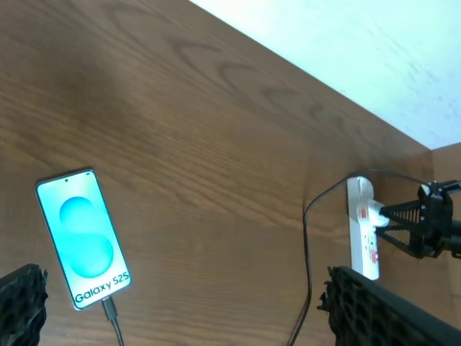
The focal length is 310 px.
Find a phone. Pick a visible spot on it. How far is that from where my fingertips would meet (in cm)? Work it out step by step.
Where the fingertips would meet: at (182, 284), depth ≈ 9.5 cm
Phone: at (84, 240), depth ≈ 35.3 cm
Ahead = object depth - fingertip depth = 35.3 - 9.5 = 25.8 cm
Right of the fingertips ≈ -11.3 cm
Down from the fingertips ≈ 4.2 cm
Distance = √(ahead² + right² + down²) = √(25.8² + (-11.3)² + 4.2²) = 28.5 cm
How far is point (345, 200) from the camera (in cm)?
65.0
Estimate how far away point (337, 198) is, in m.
0.64
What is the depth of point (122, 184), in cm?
40.0
